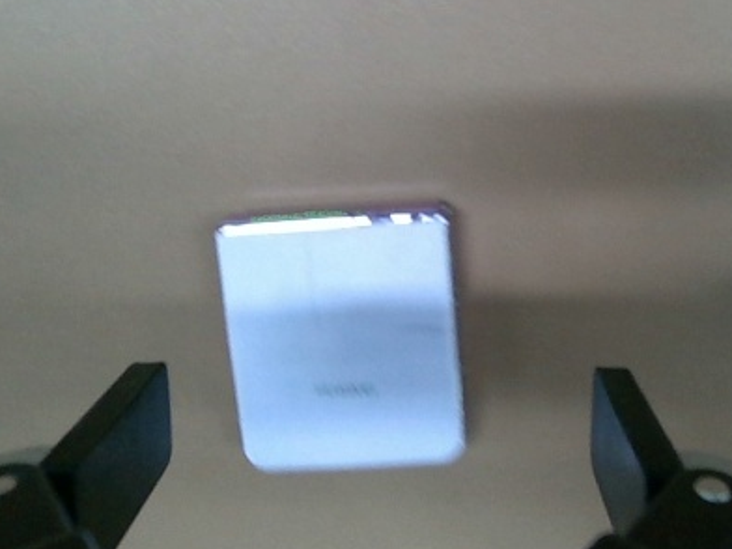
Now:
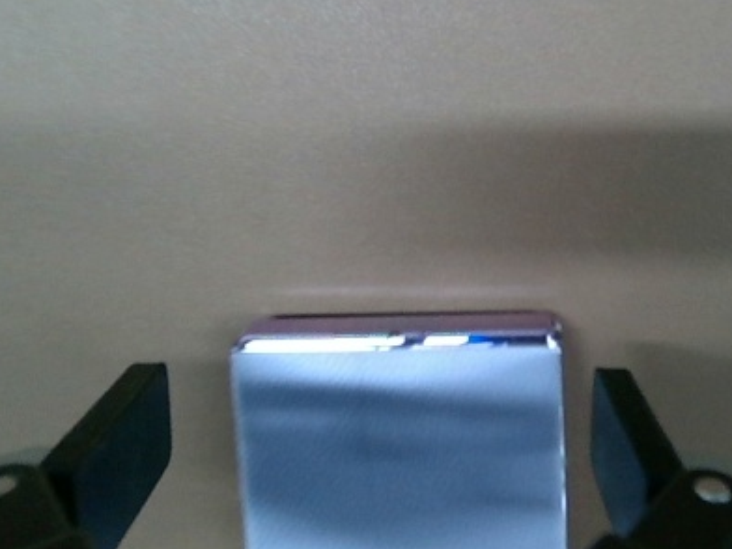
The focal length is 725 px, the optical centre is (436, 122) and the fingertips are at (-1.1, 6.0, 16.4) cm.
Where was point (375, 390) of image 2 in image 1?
[323, 264]
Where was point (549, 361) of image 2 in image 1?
[439, 232]
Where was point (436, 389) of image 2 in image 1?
[364, 257]
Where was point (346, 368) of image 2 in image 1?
[302, 247]
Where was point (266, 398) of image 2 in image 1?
[244, 273]
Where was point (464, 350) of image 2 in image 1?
[381, 227]
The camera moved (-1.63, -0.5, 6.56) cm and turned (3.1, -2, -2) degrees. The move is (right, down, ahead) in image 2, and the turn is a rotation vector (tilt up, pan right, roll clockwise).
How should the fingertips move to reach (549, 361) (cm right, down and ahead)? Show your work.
In image 1: (439, 232)
Lens distortion: small
Corrected for the turn = (439, 232) rotated by (-3.1, 2, 2) degrees = (460, 273)
Disparity in x = 460 - 549 = -89 px
Pixels from centre = 460 - 436 = 24 px
Depth = (focal length * move right - pixels from centre * move ahead) / disparity = (725 * (-1.63) - 24 * 6.56) / (-89) = (-1181.75 - 157.44) / (-89) = -1339.19 / (-89) = 15.0 cm
Right of the camera = (x - centre x) * depth / focal length = (549 - 436) * 15.0 / 725 = 2.3 cm
Down from the camera = (y - centre y) * depth / focal length = (361 - 122) * 15.0 / 725 = 4.9 cm
From the fingertips = (right, down, depth) - fingertips = (2.3, 4.9, 15.0) - (-1.1, 6.0, 16.4) = (3.4, -1.1, -1.4) cm
Between the fingers? maybe
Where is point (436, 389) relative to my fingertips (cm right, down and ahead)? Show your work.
In image 1: (364, 257)
Lens distortion: small
Corrected for the turn = (364, 257) rotated by (-3.1, 2, 2) degrees = (383, 295)
Disparity in y = 295 - 389 = -94 px
Pixels from centre = 295 - 122 = 173 px
Depth = (focal length * move down - pixels from centre * move ahead) / disparity = (725 * (-0.5) - 173 * 6.56) / (-94) = (-362.5 - 1134.88) / (-94) = -1497.38 / (-94) = 15.9 cm
Right of the camera = (x - centre x) * depth / focal length = (436 - 436) * 15.9 / 725 = 0.0 cm
Down from the camera = (y - centre y) * depth / focal length = (389 - 122) * 15.9 / 725 = 5.9 cm
From the fingertips = (right, down, depth) - fingertips = (0.0, 5.9, 15.9) - (-1.1, 6.0, 16.4) = (1.1, -0.1, -0.5) cm
Between the fingers? yes
